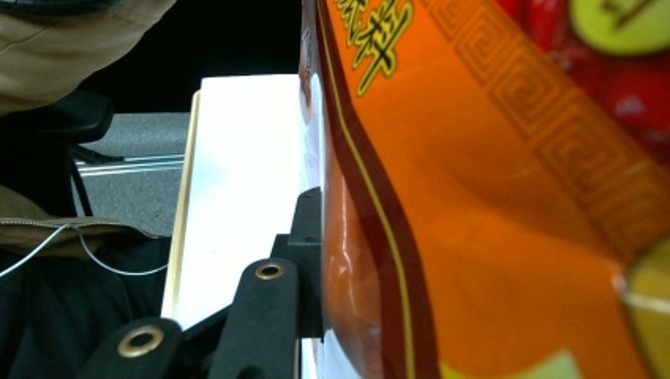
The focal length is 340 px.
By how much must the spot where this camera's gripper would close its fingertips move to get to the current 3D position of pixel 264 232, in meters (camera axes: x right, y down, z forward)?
(-0.070, 0.032, 0.190)

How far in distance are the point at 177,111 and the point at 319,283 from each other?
60.97 inches

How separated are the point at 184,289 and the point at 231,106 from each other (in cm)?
25.9

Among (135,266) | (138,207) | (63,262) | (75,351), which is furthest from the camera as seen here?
(138,207)

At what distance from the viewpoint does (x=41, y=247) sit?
287 millimetres

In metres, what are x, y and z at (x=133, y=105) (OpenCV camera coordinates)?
(-0.845, -0.355, 1.437)

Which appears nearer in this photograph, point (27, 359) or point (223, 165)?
point (27, 359)

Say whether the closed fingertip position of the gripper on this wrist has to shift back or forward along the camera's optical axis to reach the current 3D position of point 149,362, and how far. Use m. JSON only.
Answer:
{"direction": "back", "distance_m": 0.056}

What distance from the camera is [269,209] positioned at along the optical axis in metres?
0.323

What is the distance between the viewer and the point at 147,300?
32.2cm

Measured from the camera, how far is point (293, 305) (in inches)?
2.77

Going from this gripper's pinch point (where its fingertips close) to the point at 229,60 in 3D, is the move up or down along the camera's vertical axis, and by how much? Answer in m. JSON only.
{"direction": "up", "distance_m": 0.488}

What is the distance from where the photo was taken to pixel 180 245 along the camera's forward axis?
29.6 cm

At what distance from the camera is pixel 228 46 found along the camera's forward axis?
1244 mm

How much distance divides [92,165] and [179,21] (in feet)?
2.074

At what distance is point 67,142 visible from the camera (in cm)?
36.4

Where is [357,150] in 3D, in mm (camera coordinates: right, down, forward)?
(5, -8, 72)

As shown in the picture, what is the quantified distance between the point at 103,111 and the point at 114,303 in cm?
22.2

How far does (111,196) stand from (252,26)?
774 millimetres

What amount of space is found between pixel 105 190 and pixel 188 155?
1065mm

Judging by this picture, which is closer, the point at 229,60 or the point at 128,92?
the point at 229,60

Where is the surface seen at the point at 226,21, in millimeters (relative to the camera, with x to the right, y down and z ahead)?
(-372, -582, 1182)

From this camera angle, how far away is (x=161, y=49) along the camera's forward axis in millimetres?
1280

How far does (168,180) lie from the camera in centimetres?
127.9

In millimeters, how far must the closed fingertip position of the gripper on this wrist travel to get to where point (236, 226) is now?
218

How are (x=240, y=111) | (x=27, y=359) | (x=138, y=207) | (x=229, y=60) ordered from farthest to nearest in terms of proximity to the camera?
(x=229, y=60), (x=138, y=207), (x=240, y=111), (x=27, y=359)

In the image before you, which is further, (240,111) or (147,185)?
(147,185)
